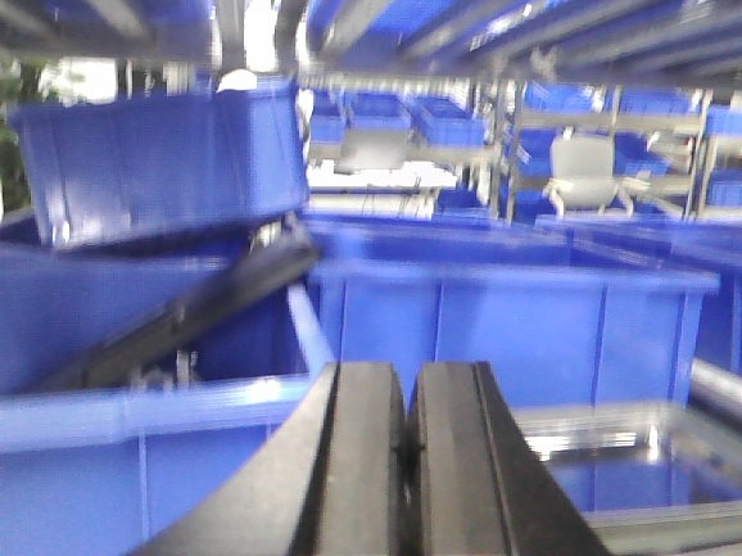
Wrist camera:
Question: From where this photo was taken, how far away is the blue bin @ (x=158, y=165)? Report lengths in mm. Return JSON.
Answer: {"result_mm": 790}

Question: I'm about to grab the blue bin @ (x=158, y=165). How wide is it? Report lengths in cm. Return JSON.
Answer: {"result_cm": 17.3}

